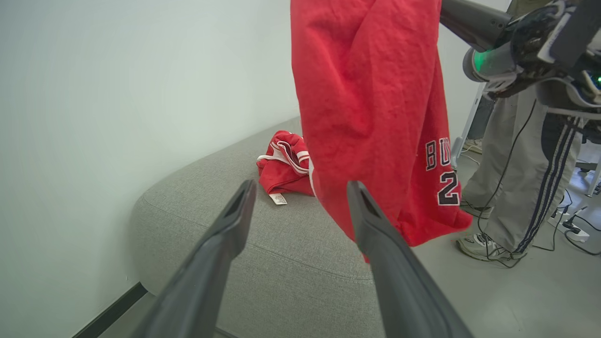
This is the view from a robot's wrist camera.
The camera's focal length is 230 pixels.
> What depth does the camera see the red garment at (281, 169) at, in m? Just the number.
0.47
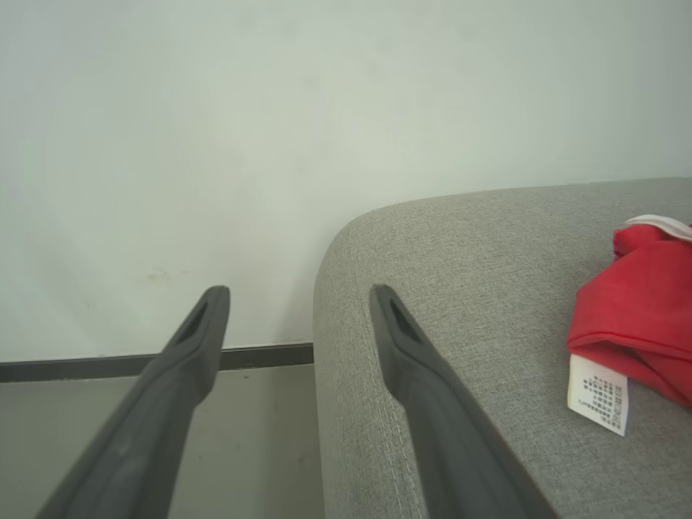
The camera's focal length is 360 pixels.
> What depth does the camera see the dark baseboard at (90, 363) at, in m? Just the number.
0.59
